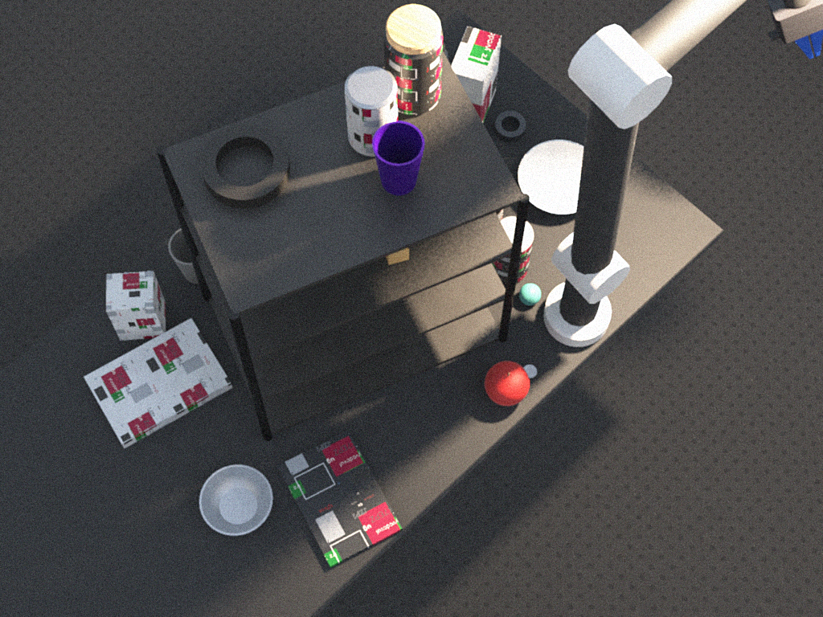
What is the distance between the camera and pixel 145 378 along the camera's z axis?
2.166 metres

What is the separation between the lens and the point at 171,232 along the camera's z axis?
320.0 cm

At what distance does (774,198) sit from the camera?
3.242 meters

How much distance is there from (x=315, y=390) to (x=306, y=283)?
456mm

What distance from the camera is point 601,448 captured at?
2980 millimetres

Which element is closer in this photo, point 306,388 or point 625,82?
point 625,82

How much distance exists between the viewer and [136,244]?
3187mm

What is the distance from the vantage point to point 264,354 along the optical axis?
1.875 m

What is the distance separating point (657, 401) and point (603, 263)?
3.625 feet

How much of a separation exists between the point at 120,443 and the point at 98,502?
9.8cm

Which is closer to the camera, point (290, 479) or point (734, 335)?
point (290, 479)

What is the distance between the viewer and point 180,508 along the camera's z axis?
2.100 metres

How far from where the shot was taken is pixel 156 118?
3.331 meters

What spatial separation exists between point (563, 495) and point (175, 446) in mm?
1071

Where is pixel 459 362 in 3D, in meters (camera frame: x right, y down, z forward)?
(0.077, 0.087, 2.202)

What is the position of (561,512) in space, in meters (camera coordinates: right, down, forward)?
(0.319, 0.434, 2.920)

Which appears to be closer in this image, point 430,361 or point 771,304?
point 430,361
